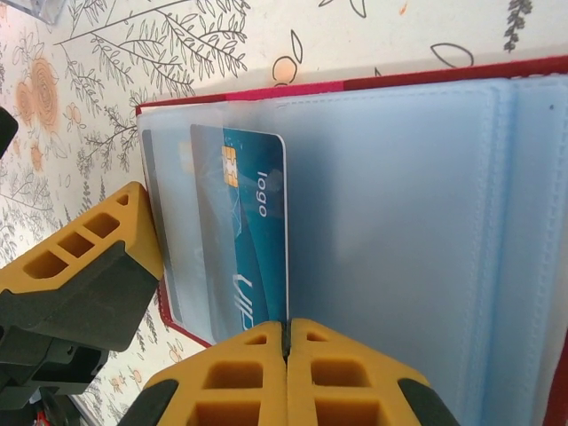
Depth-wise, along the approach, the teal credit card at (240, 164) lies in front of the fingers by 27 mm.
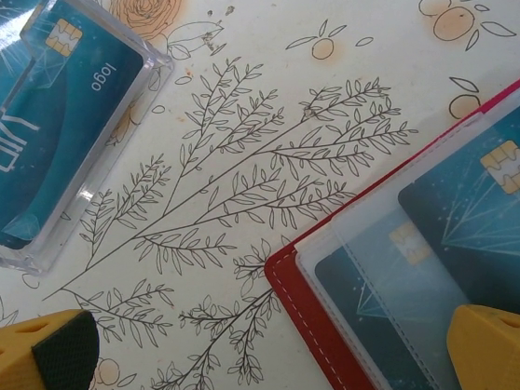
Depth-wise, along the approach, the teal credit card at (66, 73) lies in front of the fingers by 71 mm.
